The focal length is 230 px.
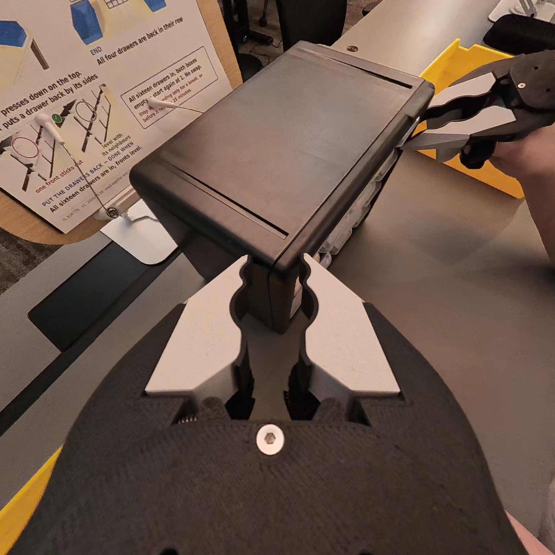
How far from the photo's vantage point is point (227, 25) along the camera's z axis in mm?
1521

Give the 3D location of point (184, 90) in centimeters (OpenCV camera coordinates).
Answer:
(-11.4, -23.0, 28.6)

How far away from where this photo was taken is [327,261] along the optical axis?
0.321 meters

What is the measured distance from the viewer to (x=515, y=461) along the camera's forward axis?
0.281 metres

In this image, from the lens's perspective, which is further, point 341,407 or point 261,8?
point 261,8

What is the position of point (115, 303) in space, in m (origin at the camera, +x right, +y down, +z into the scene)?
(-0.254, 0.041, 0.365)

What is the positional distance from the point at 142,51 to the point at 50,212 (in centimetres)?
19.3

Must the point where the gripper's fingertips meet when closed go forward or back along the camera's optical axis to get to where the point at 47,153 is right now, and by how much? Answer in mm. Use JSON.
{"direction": "forward", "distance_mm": 67}

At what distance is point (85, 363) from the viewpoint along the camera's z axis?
330mm

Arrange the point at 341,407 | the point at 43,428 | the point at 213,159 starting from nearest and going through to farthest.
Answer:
the point at 341,407
the point at 213,159
the point at 43,428

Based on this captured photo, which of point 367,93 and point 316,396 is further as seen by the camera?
point 367,93

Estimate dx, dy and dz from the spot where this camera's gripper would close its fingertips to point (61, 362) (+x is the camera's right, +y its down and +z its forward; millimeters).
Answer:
(-306, 136, 178)

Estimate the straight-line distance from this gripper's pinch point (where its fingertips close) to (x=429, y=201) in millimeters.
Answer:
428

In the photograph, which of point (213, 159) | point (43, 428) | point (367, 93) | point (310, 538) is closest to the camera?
point (310, 538)

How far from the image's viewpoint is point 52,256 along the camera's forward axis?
0.400 meters

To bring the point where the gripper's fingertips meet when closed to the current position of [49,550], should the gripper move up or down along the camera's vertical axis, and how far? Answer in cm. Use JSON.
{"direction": "down", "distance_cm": 5.8}

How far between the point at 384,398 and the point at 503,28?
3.787 feet

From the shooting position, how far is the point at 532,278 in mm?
376

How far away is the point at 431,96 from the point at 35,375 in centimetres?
58.5

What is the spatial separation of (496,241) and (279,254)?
458 mm

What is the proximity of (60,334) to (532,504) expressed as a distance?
25.34 inches

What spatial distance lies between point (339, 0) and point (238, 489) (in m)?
1.374

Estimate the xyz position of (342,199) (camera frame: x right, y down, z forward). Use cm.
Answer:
(4.9, -5.8, 17.3)

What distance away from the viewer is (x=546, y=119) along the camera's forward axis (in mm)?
230

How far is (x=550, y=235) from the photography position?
0.338 meters

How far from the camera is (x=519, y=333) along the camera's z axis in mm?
342

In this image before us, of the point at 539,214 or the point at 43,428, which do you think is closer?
the point at 43,428
